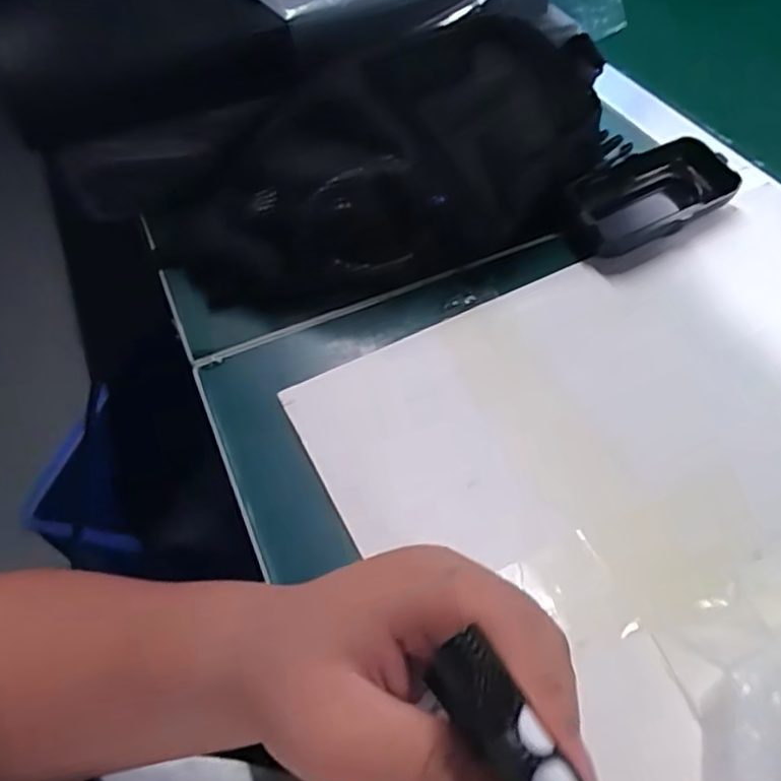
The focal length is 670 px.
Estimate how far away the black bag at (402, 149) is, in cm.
40.0
